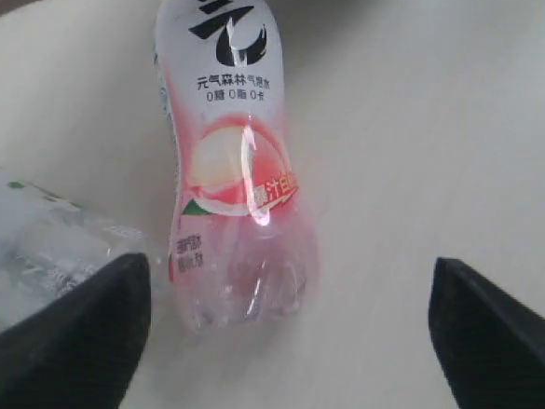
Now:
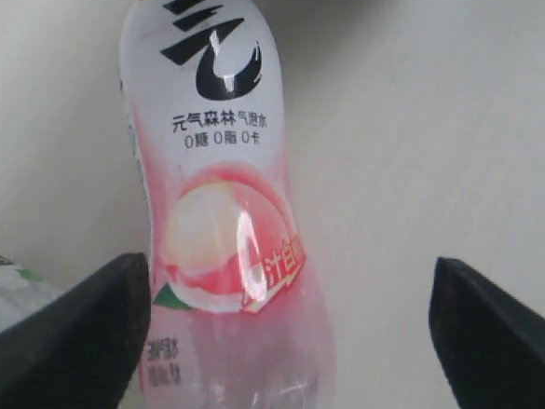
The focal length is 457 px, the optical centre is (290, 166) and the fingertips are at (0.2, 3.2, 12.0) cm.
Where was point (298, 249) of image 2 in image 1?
[292, 180]
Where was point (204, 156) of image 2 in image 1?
[221, 108]
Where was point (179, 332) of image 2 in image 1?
[202, 230]
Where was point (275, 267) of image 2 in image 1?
[274, 189]
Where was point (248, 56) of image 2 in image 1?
[256, 34]
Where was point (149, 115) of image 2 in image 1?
[179, 76]
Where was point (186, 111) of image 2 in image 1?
[208, 73]
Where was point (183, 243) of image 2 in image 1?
[204, 170]
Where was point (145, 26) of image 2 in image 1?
[177, 10]
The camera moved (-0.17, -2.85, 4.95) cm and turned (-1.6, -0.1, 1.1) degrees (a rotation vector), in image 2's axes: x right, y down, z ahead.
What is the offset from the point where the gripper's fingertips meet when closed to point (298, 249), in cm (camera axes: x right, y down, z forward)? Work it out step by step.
Same point in image 1: (292, 180)
Lens distortion: small
With the camera's turn undone = (292, 180) rotated by (1.6, 0.1, -1.1) degrees = (293, 167)
Shift in y = 167 - 249 = -82 px
Pixels from centre = 167 - 166 = 1 px
Depth = (focal length * move down - pixels from centre * move ahead) / shift = (457 * (-2.85) - 1 * 4.95) / (-82) = (-1302.45 - 4.95) / (-82) = -1307.4 / (-82) = 15.9 cm
Right of the camera = (x - centre x) * depth / focal length = (298 - 290) * 15.9 / 457 = 0.3 cm
Down from the camera = (y - centre y) * depth / focal length = (249 - 166) * 15.9 / 457 = 2.9 cm
Offset = (right, down, depth) - fingertips = (0.3, 2.9, 15.9) - (0.2, 3.2, 12.0) = (0.1, -0.3, 3.9) cm
Is that point where the fingertips would close? no
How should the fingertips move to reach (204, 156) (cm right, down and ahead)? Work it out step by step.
Same point in image 1: (221, 108)
Lens distortion: small
With the camera's turn undone = (221, 108) rotated by (1.6, 0.1, -1.1) degrees = (220, 96)
Shift in y = 96 - 156 = -60 px
Pixels from centre = 96 - 166 = -70 px
Depth = (focal length * move down - pixels from centre * move ahead) / shift = (457 * (-2.85) - (-70) * 4.95) / (-60) = (-1302.45 - (-346.5)) / (-60) = -955.95 / (-60) = 15.9 cm
Right of the camera = (x - centre x) * depth / focal length = (204 - 290) * 15.9 / 457 = -3.0 cm
Down from the camera = (y - centre y) * depth / focal length = (156 - 166) * 15.9 / 457 = -0.3 cm
Offset = (right, down, depth) - fingertips = (-3.0, -0.3, 15.9) - (0.2, 3.2, 12.0) = (-3.2, -3.5, 3.9) cm
Is that point where the fingertips would close? no
